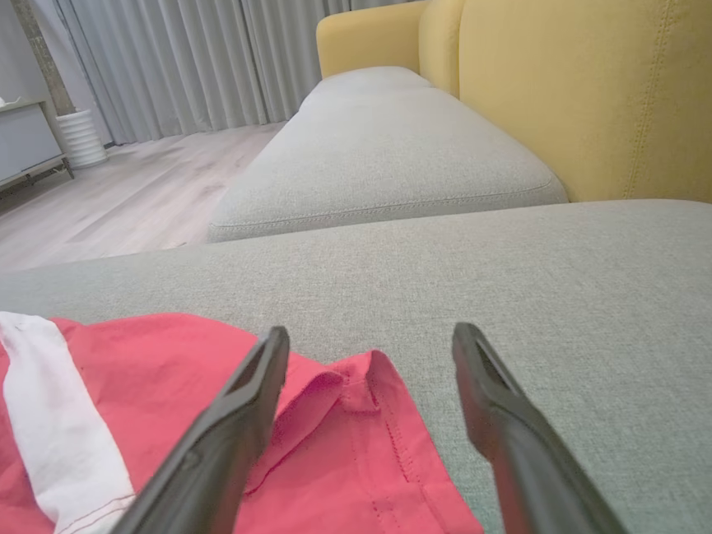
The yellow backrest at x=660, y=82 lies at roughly 0.45 meters from the camera.
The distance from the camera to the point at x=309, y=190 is 0.62 meters.
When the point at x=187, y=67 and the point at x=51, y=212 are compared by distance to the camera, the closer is the point at x=51, y=212.
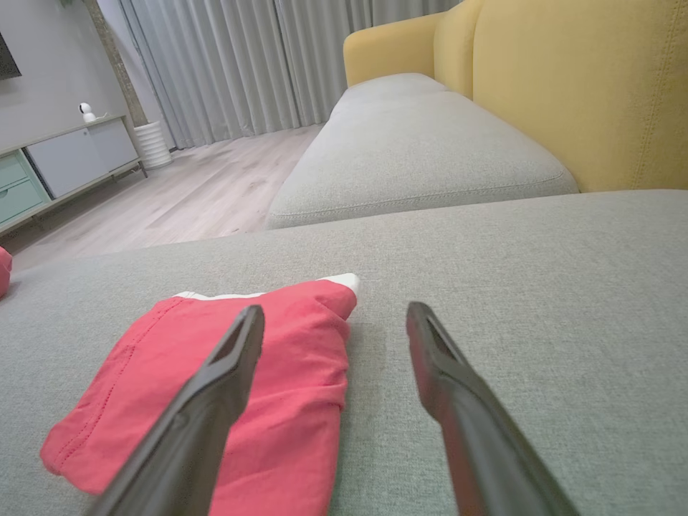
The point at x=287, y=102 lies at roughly 3.64 meters from the camera.
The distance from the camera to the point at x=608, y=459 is 0.16 meters.
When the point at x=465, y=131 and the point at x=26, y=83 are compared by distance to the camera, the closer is the point at x=465, y=131.
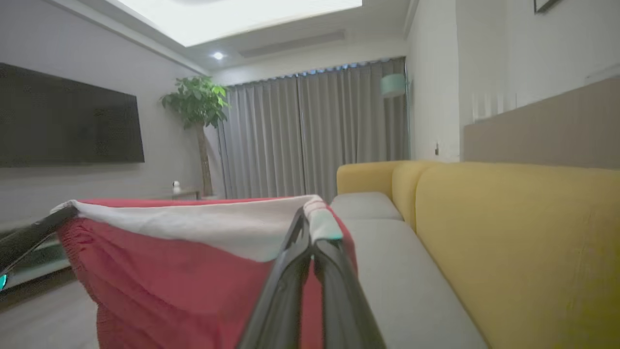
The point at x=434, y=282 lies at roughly 0.70 meters from the camera.
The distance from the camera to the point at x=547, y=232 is 0.37 meters.
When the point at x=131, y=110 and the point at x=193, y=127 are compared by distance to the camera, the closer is the point at x=131, y=110.
